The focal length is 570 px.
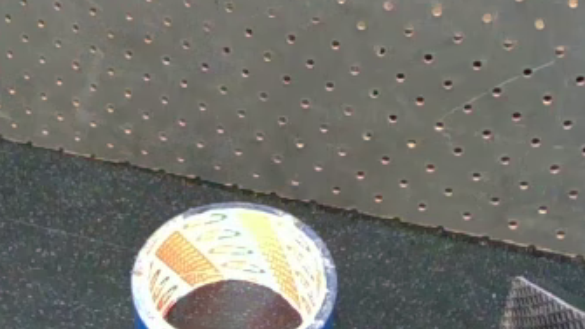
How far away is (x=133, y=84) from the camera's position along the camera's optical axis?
366mm

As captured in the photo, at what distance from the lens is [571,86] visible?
31.7 centimetres

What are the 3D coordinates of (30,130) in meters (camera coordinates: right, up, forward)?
(-0.189, 0.024, 0.397)

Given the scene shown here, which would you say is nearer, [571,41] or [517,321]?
[517,321]

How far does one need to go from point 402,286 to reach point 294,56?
14.2 centimetres

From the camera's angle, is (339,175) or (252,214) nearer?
(252,214)

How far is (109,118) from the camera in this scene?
380 millimetres

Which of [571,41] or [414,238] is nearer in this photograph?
[571,41]

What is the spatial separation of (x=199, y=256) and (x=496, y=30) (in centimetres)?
19.5

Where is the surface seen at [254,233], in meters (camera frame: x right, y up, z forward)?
(-0.018, -0.031, 0.267)

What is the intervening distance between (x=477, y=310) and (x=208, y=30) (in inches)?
8.53

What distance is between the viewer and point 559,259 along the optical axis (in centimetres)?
35.5

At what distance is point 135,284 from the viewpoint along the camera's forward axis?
24.1 cm

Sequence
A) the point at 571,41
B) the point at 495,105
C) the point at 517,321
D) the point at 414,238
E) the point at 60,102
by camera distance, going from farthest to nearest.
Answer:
1. the point at 60,102
2. the point at 414,238
3. the point at 495,105
4. the point at 571,41
5. the point at 517,321

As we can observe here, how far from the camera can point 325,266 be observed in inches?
9.64

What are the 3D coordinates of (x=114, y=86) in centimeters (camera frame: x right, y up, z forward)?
(-11.9, 5.2, 37.0)

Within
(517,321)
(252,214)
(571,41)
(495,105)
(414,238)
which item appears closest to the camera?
(517,321)

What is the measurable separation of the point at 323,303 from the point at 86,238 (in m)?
0.163

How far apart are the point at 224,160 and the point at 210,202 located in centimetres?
2.9

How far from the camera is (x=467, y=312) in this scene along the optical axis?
314 mm

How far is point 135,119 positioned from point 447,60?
201mm

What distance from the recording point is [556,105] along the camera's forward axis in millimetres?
322

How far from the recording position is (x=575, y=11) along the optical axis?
11.82 inches
